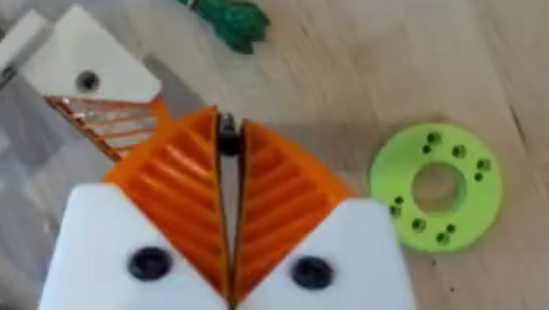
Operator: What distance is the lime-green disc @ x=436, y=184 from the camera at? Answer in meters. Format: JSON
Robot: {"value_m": 0.440}
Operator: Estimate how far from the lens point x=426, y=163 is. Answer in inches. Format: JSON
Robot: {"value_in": 16.6}
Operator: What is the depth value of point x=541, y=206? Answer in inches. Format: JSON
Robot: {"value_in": 17.7}
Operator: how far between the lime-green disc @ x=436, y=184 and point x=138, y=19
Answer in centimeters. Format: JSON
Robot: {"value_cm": 25.0}
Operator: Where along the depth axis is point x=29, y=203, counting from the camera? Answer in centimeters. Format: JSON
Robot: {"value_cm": 42.7}
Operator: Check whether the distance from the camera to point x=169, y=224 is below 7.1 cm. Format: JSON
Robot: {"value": false}
